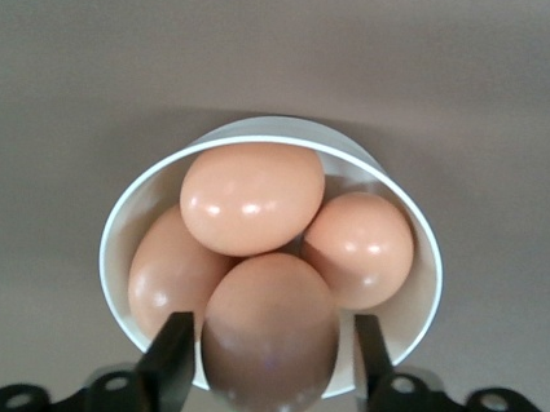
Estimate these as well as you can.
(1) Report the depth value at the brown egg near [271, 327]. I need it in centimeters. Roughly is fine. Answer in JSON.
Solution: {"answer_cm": 14}
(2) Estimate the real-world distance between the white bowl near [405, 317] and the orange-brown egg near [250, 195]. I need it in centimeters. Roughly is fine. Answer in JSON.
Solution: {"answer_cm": 8}
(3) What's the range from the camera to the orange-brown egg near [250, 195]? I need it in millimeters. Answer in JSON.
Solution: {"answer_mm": 157}
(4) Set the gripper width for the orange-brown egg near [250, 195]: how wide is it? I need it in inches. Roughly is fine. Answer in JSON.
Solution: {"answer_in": 2}
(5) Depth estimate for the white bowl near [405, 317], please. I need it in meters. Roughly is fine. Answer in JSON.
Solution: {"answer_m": 0.19}
